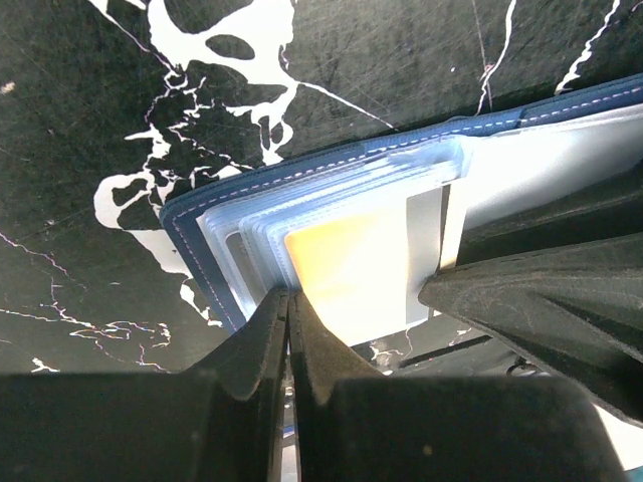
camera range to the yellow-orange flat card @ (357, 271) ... 5.7 inches
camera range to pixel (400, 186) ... 4.8 inches
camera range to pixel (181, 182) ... 4.3 inches
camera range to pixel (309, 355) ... 3.4 inches
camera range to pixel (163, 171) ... 4.1 inches
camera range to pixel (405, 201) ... 5.0 inches
